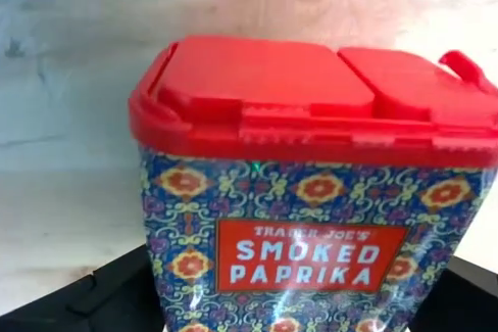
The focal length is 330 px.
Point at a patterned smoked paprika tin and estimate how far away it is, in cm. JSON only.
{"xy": [326, 153], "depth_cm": 5.2}
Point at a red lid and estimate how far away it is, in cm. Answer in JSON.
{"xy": [239, 98], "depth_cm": 5.0}
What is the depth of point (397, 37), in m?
0.09
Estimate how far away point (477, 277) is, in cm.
7.3
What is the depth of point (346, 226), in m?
0.06
